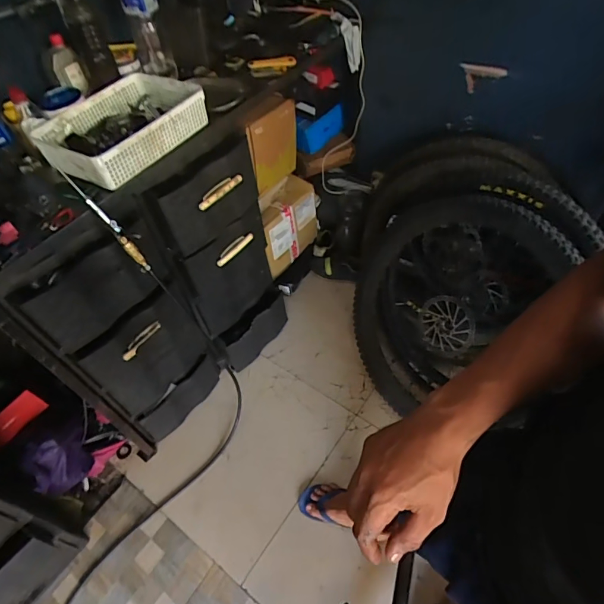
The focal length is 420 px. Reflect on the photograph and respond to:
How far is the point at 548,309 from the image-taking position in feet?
1.328

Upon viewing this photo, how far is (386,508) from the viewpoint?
369mm

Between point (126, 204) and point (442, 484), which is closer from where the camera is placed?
point (442, 484)

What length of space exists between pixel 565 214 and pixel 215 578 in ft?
4.349

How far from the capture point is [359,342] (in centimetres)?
146.8

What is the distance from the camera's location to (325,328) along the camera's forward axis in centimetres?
165.5

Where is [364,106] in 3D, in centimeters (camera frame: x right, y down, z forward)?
(20.8, -65.5, 140.3)

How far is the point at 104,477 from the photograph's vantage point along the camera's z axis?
136.9 centimetres

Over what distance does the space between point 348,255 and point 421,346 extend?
530 mm

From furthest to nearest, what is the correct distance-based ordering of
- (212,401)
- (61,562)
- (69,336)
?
1. (212,401)
2. (61,562)
3. (69,336)

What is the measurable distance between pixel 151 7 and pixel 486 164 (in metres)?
0.967

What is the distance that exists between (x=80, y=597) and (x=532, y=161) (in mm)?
1759

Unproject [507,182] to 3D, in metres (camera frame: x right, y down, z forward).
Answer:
(0.538, -0.312, 1.098)

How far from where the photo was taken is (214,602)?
3.805 feet

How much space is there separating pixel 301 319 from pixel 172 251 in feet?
2.284

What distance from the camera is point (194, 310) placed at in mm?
1266

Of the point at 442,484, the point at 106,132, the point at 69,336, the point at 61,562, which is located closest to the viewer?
the point at 442,484

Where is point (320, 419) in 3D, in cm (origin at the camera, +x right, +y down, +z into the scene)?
(6.3, 39.7, 141.6)

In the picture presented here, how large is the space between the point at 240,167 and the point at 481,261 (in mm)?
830

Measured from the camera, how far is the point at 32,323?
844 millimetres

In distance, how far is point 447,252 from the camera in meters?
1.406

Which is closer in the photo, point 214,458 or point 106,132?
point 106,132

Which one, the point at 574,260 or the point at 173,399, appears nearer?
the point at 574,260
